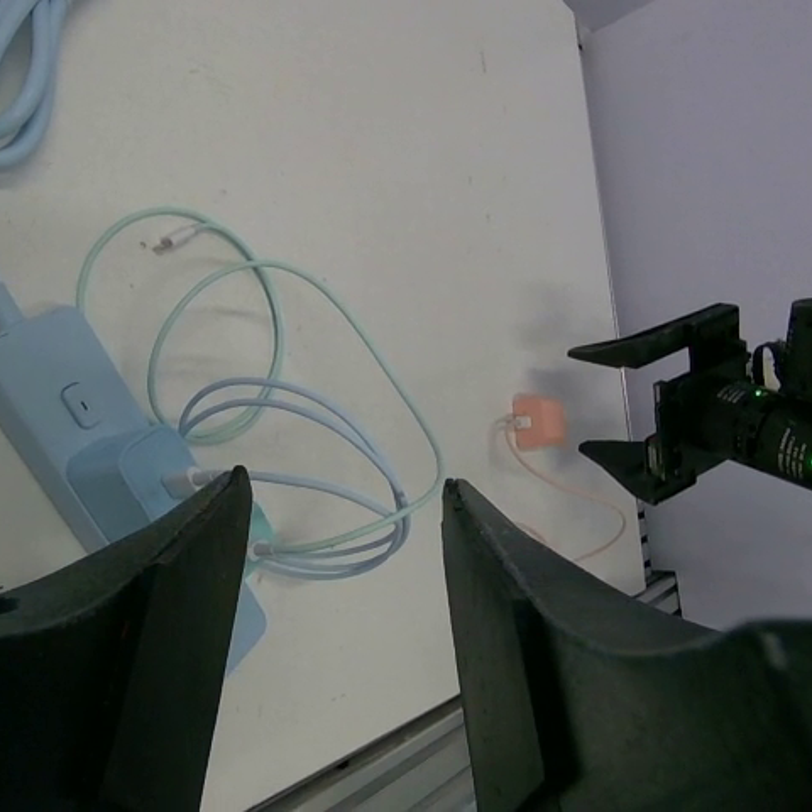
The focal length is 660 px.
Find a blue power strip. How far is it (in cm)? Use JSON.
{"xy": [44, 376], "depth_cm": 25.1}
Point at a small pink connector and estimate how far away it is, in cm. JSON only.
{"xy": [537, 415], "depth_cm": 55.9}
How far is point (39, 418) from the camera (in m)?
0.249
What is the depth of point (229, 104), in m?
0.371
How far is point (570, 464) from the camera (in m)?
0.639
